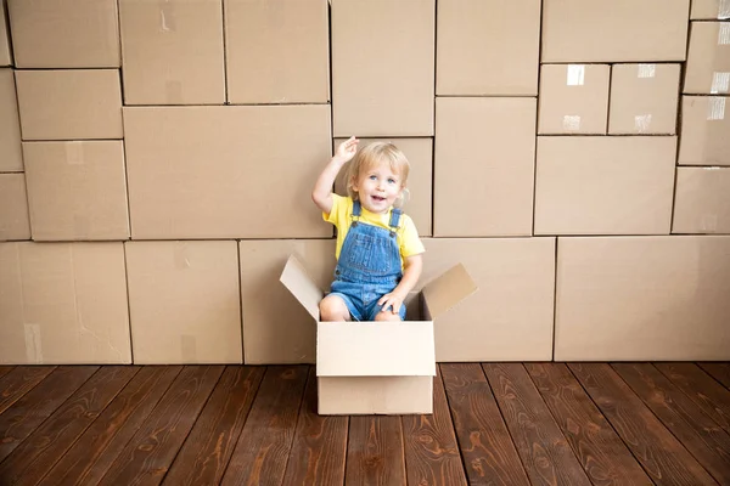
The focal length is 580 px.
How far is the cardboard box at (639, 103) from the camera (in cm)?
181.7
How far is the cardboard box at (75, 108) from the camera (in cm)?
181.0
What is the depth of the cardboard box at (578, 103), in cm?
181.1
